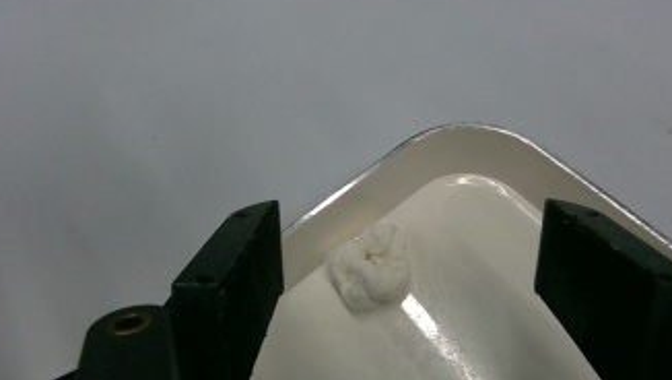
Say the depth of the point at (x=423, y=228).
14.4 centimetres.
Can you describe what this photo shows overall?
A black two-fingered gripper is positioned over a shiny, pale tray on a plain grey surface. A small, fluffy white clump that looks like cotton lies in the tray between the two fingers.
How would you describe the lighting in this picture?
It is rather dim, with bright reflections on the glossy tray.
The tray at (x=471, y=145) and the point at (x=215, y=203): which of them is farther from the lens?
The point at (x=215, y=203).
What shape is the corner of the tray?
It is smoothly rounded.
